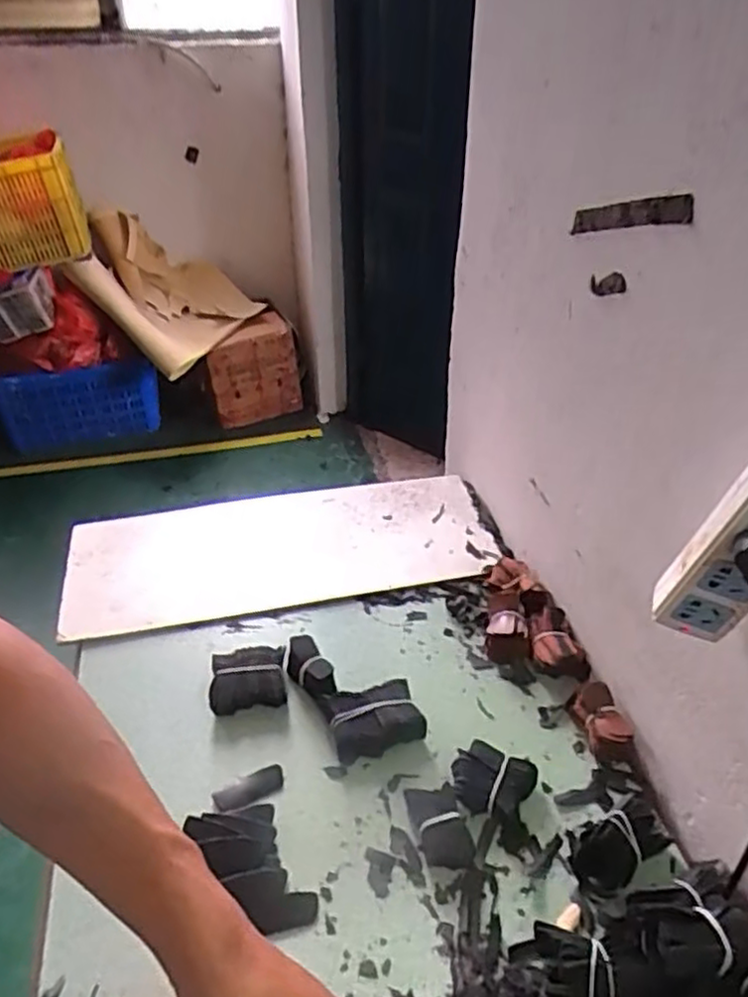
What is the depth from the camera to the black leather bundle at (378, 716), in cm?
70.1
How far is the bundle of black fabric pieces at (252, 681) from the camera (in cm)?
74.1
